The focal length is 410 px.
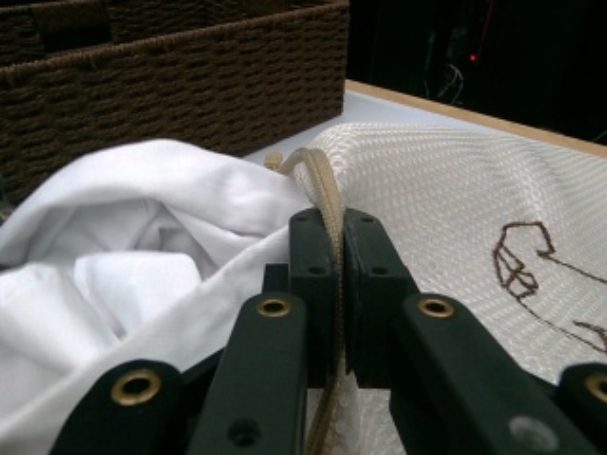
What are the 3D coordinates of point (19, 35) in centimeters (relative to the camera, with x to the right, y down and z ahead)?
(-32.0, -21.8, 45.5)

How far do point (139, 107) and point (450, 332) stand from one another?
306mm

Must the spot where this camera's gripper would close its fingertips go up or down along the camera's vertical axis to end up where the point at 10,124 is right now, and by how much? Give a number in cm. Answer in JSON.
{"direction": "up", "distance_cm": 7.3}

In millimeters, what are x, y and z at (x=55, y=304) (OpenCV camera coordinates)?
(-71, 22, 116)

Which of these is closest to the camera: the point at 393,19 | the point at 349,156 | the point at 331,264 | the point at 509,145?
the point at 331,264

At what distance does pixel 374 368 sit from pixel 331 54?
40.7 cm

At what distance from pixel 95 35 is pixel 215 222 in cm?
47.7

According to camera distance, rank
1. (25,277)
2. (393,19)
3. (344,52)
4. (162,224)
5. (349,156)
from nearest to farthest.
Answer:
1. (25,277)
2. (162,224)
3. (349,156)
4. (344,52)
5. (393,19)

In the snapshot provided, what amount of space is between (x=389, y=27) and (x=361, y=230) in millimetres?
1757

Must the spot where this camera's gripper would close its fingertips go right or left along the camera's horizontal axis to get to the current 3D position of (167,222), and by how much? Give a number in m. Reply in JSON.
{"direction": "left", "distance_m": 0.055}

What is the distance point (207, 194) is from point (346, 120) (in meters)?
0.351

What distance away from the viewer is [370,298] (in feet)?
0.259

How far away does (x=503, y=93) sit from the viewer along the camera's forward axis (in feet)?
5.421

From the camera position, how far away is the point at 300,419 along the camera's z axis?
0.051 metres

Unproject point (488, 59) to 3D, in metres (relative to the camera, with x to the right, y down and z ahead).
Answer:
(0.760, -0.691, 1.699)

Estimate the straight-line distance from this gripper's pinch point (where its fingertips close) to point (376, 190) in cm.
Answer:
8.6

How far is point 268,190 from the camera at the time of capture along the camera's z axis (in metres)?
0.157

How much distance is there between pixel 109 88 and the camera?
291 mm

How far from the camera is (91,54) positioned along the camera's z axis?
27.5 centimetres

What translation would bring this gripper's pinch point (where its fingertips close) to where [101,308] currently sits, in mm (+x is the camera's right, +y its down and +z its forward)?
(-69, 19, 14)

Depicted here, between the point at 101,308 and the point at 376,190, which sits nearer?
the point at 101,308

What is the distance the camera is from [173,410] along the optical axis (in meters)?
0.055

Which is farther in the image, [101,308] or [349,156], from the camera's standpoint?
[349,156]

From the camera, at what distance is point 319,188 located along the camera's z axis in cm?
12.7

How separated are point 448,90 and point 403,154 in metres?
1.807

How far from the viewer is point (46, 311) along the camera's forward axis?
0.113 meters

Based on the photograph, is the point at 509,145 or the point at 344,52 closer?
the point at 509,145
